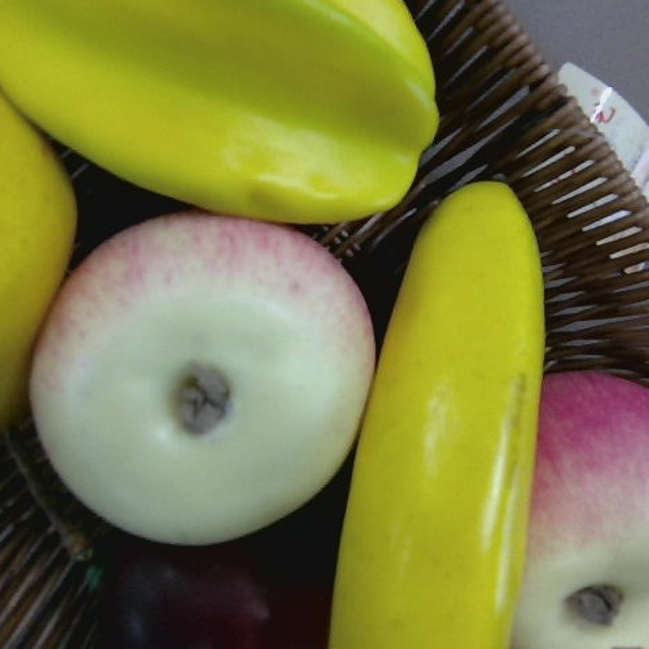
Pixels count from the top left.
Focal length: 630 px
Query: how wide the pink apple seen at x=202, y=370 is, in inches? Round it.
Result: 3 in.
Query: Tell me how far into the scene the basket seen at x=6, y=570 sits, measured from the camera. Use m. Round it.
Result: 0.18 m.
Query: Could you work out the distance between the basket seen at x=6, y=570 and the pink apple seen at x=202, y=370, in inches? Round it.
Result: 4 in.
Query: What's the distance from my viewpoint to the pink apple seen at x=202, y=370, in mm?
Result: 126 mm.
